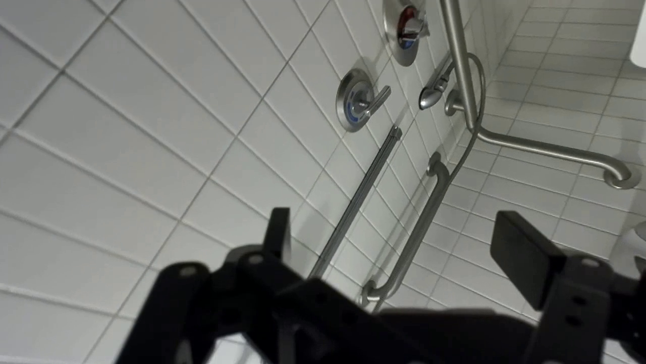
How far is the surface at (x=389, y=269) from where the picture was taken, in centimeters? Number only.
113

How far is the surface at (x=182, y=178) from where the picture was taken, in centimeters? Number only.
52

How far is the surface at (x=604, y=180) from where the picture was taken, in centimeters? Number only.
102

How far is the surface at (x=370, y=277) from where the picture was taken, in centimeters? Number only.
105

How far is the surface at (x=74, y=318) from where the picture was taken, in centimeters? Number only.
46

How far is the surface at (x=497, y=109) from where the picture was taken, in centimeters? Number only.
127

